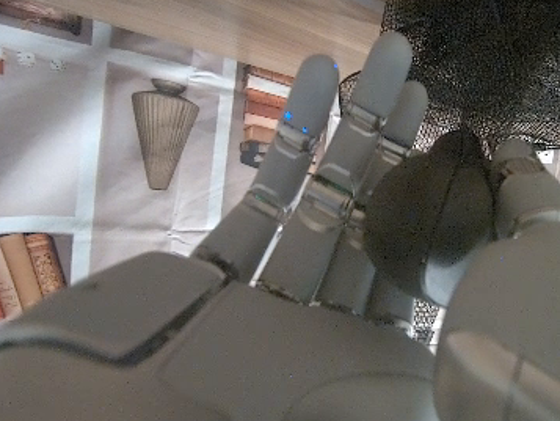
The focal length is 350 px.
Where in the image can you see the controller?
[432,220]

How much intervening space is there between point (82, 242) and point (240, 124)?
249mm

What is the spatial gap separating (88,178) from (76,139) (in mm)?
45

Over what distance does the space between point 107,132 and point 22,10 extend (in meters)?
0.136

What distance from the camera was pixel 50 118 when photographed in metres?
0.509

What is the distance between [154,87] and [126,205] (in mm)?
149

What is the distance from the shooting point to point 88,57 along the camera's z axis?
0.512 m

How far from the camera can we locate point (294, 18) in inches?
14.68

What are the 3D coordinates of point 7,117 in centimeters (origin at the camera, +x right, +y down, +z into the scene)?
(-29.4, -9.6, 50.0)

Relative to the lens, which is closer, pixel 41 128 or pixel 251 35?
pixel 251 35

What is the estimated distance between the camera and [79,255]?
20.92 inches

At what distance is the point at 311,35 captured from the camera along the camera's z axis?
1.331ft

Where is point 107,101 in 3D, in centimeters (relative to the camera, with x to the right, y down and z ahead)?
(-20.4, -12.6, 52.0)

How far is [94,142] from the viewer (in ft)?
1.715

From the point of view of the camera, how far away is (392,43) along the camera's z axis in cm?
11.5

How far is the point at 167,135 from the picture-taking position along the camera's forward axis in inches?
21.38

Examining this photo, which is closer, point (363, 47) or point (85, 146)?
point (363, 47)

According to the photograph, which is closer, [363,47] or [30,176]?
[363,47]
